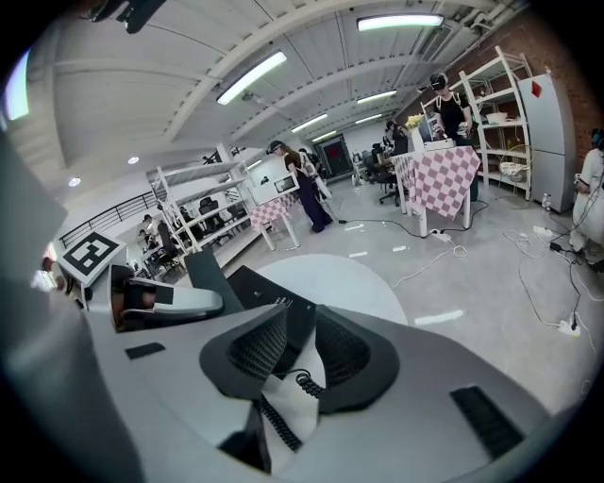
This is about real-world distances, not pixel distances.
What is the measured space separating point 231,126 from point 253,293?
433.9 cm

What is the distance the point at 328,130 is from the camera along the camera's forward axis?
459.2 cm

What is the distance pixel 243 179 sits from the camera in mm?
3052

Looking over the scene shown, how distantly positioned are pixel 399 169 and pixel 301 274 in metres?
1.596

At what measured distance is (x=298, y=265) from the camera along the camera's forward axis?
0.402 meters

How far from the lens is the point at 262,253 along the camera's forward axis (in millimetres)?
2395

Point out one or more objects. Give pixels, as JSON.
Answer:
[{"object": "white vaulted ceiling", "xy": [190, 57]}]

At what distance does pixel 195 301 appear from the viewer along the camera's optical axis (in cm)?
11.5

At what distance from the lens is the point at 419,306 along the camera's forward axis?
2.303 feet

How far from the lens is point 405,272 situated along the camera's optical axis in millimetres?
968

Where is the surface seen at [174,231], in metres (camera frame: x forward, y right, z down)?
(1.920, -2.148, -0.122)

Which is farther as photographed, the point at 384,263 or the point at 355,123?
the point at 355,123

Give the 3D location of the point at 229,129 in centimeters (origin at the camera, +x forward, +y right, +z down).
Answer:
(297.3, -190.6, -286.7)

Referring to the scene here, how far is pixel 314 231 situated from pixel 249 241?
1.357 metres

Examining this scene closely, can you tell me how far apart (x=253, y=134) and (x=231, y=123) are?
116.3 cm

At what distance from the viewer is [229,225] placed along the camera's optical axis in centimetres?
246.0

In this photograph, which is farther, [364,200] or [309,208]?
[364,200]

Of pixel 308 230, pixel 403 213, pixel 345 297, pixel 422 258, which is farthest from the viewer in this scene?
pixel 308 230
